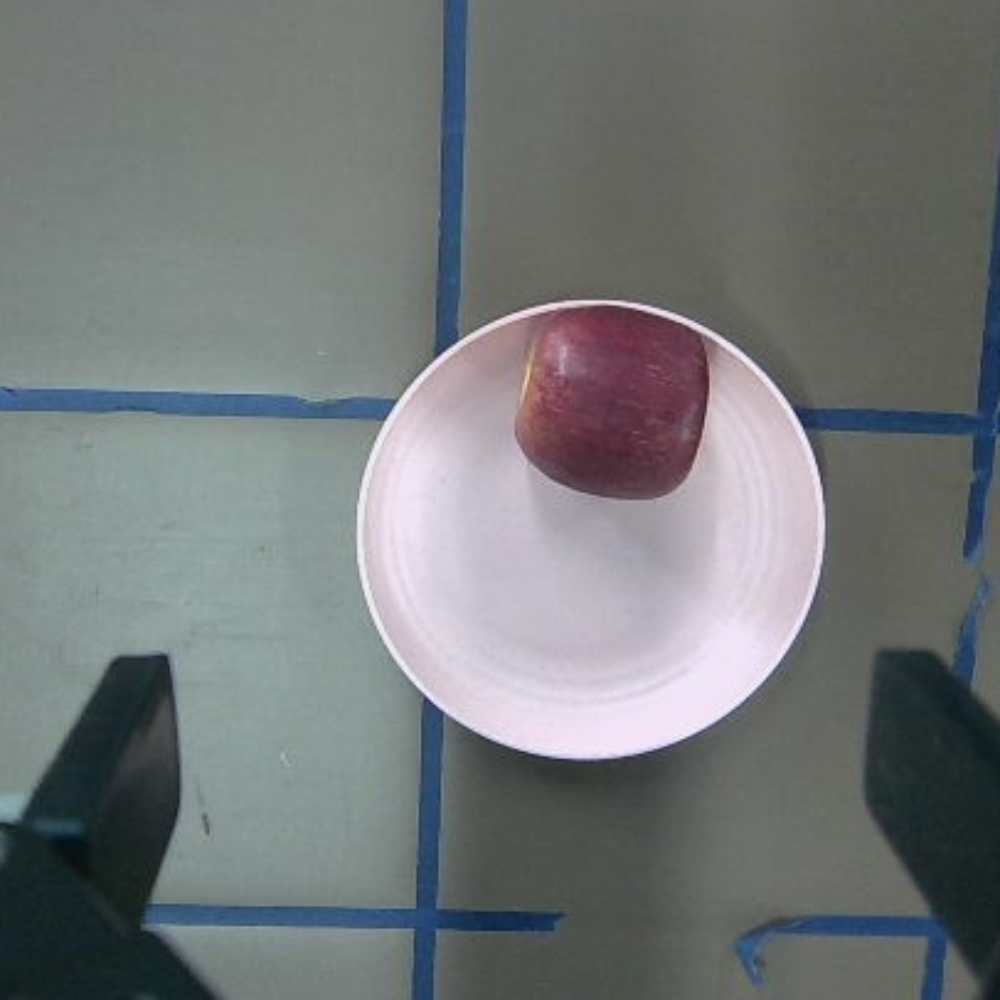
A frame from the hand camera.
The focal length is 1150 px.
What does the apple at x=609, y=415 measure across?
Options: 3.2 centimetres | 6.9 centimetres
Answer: 6.9 centimetres
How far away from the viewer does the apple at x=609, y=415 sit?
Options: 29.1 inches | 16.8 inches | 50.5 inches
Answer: 16.8 inches
